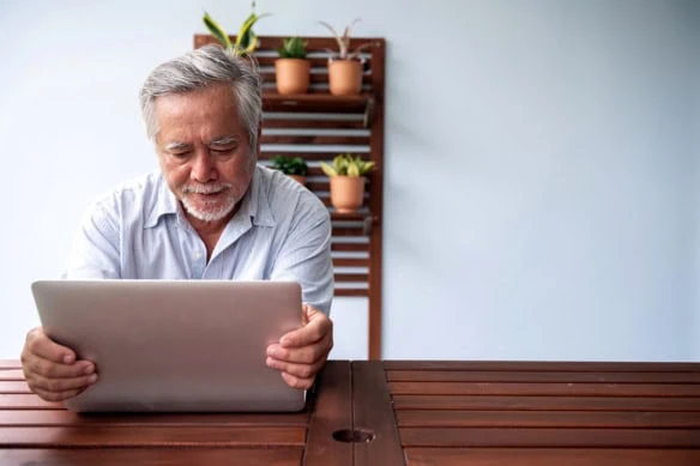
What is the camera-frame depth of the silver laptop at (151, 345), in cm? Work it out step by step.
Edge pixels: (41, 323), (301, 323)
Actual size across the line of sight ≈ 37.0 cm
Size in pixels = 301 - 41 = 260 px
Focal length ≈ 660 px
Depth = focal length * actual size / size in pixels = 660 * 37.0 / 260 = 93.9 cm
